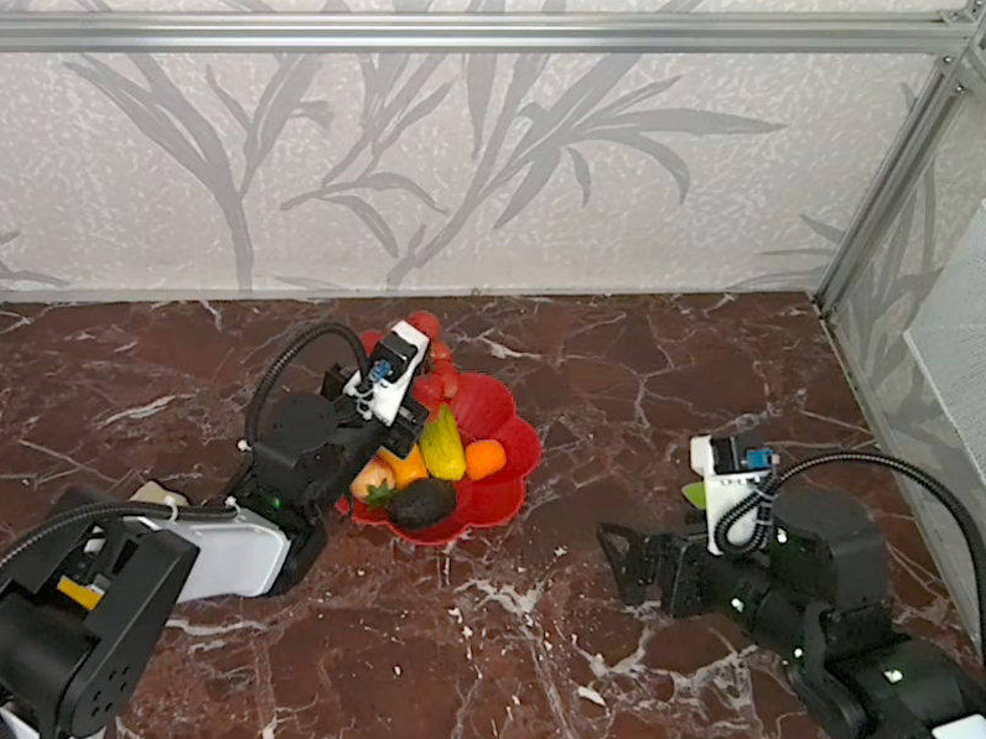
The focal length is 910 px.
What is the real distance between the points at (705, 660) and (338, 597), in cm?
37.8
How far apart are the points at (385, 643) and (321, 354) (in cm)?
40.0
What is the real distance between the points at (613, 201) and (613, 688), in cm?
60.9
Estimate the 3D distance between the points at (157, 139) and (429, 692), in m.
0.698
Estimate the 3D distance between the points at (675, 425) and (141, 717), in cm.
69.3
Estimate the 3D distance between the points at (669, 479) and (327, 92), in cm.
59.8
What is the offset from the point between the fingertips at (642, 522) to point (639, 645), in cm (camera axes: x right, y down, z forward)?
3.6, 14.5, 12.4
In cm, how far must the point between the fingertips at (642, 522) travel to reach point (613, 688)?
20.2
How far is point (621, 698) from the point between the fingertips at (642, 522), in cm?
20.9
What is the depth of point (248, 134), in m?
1.084
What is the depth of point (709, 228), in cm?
120.9
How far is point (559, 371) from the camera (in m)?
1.161
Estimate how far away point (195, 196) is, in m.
1.155
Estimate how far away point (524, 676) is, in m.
0.910
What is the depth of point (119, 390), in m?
1.139
